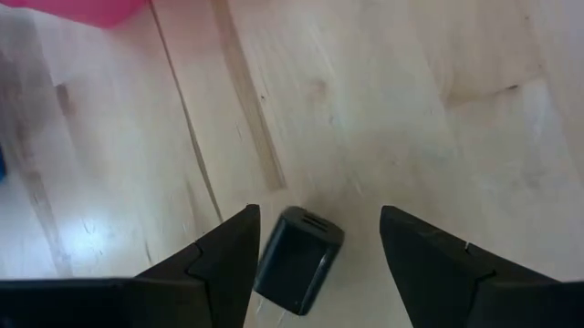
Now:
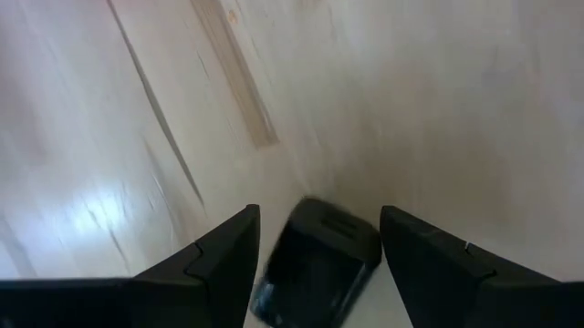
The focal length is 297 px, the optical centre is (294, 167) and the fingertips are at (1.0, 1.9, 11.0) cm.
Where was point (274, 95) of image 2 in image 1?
[287, 157]
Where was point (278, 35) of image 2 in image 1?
[294, 117]
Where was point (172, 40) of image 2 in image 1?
[219, 112]
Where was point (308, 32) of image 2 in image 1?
[314, 117]
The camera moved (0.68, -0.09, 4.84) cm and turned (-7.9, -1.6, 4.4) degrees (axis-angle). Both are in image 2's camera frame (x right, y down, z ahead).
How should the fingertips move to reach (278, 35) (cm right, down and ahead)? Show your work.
Match in image 1: (294, 117)
Lens distortion: small
Corrected for the turn = (294, 117) rotated by (7.9, 1.6, -4.4) degrees = (297, 73)
Disparity in y = 73 - 35 = 38 px
Pixels from centre = 73 - 167 = -94 px
Depth = (focal length * move down - pixels from centre * move ahead) / disparity = (297 * (-0.09) - (-94) * 4.84) / 38 = (-26.73 - (-454.96)) / 38 = 428.23 / 38 = 11.3 cm
Right of the camera = (x - centre x) * depth / focal length = (278 - 294) * 11.3 / 297 = -0.6 cm
Down from the camera = (y - centre y) * depth / focal length = (35 - 167) * 11.3 / 297 = -5.0 cm
From the fingertips = (right, down, depth) - fingertips = (-0.6, -5.0, 11.3) - (1.0, 1.9, 11.0) = (-1.6, -6.9, 0.3) cm
Is that point where the fingertips would close? no
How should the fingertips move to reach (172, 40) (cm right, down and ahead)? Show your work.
Match in image 1: (219, 112)
Lens distortion: small
Corrected for the turn = (219, 112) rotated by (7.9, 1.6, -4.4) degrees = (220, 75)
Disparity in x = 220 - 172 = 48 px
Pixels from centre = 220 - 294 = -74 px
Depth = (focal length * move right - pixels from centre * move ahead) / disparity = (297 * 0.68 - (-74) * 4.84) / 48 = (201.96 - (-358.16)) / 48 = 560.12 / 48 = 11.7 cm
Right of the camera = (x - centre x) * depth / focal length = (172 - 294) * 11.7 / 297 = -4.8 cm
Down from the camera = (y - centre y) * depth / focal length = (40 - 167) * 11.7 / 297 = -5.0 cm
From the fingertips = (right, down, depth) - fingertips = (-4.8, -5.0, 11.7) - (1.0, 1.9, 11.0) = (-5.8, -6.9, 0.7) cm
Is that point where the fingertips would close? no
